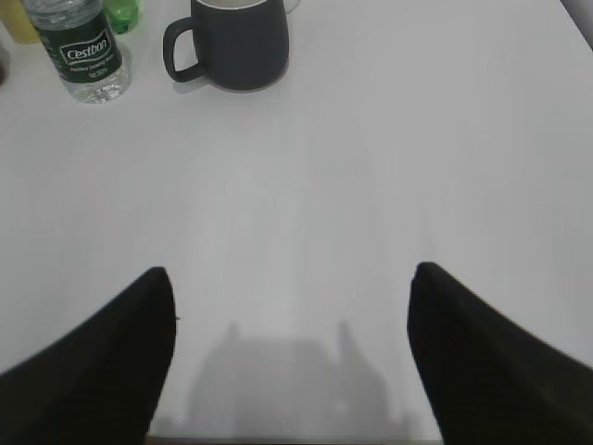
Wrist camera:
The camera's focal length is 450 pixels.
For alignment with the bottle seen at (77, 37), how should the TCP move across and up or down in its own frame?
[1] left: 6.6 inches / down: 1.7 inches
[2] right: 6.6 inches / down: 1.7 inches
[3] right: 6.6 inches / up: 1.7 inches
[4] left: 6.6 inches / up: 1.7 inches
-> 4
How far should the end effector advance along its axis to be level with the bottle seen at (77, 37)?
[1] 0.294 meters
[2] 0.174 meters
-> 1
